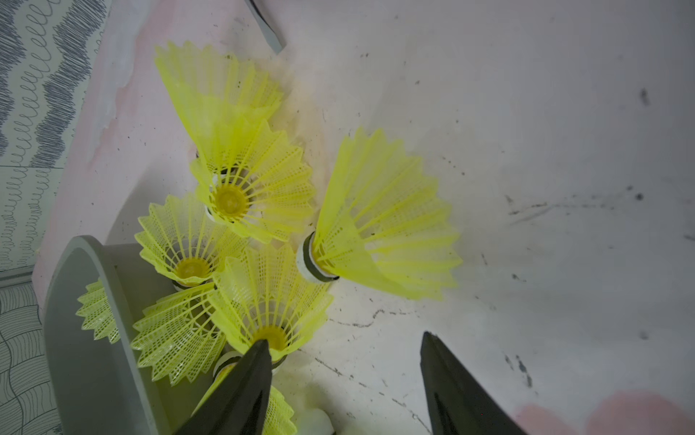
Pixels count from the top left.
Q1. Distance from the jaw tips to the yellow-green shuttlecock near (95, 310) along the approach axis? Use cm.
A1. 8.7

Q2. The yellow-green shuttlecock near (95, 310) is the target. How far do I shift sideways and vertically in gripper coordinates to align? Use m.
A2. left 0.215; down 0.075

